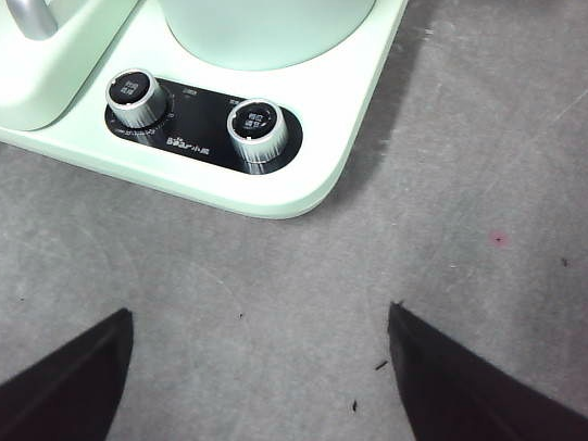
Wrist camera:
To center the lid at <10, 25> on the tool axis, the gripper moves 167 mm left and 66 mm up.
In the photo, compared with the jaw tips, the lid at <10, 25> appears higher.
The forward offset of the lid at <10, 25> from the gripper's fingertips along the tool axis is 246 mm.
